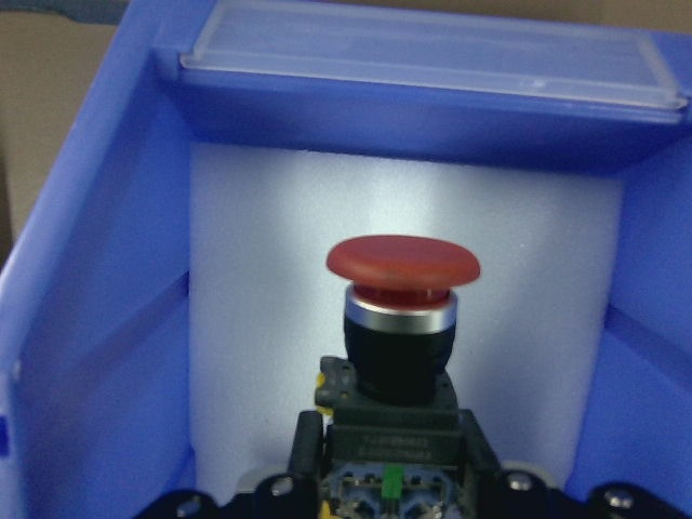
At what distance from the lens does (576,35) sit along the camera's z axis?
6.93 inches

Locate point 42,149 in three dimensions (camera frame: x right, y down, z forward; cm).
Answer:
(-13.9, -5.0, 22.8)

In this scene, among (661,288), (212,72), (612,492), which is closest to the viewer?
(612,492)

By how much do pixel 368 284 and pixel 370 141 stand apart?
0.252ft

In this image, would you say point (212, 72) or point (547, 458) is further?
point (547, 458)

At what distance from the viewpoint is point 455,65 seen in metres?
0.16

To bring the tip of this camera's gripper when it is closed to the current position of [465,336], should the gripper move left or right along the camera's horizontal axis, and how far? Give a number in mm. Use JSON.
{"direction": "right", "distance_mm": 39}

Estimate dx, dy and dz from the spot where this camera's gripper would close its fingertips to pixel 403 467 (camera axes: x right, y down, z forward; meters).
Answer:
(0.003, -0.002, -0.027)

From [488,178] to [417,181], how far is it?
2.8cm

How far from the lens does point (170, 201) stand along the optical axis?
0.18 meters

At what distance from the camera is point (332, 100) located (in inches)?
6.41

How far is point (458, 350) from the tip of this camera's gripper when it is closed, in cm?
7.2

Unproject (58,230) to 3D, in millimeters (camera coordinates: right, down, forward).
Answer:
(-68, -7, 118)

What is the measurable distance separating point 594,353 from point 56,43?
268mm

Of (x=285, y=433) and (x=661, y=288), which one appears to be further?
(x=285, y=433)

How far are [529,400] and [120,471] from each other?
0.17m

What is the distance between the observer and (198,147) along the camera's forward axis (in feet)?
0.66

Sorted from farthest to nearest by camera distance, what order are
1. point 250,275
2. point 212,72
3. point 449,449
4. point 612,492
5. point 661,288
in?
point 250,275
point 661,288
point 212,72
point 449,449
point 612,492

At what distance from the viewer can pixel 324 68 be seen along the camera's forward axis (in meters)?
0.16

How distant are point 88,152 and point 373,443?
0.349 ft

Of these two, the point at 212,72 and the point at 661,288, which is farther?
the point at 661,288

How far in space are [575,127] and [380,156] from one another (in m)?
0.07

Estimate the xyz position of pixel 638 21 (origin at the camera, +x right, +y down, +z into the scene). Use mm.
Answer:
(123, -101, 212)

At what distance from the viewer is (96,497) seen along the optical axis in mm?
147

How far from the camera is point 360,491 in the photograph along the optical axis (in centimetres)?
13.4

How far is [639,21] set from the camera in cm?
21.2

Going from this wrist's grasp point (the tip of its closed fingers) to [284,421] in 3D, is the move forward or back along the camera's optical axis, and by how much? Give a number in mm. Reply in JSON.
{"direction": "forward", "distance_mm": 68}
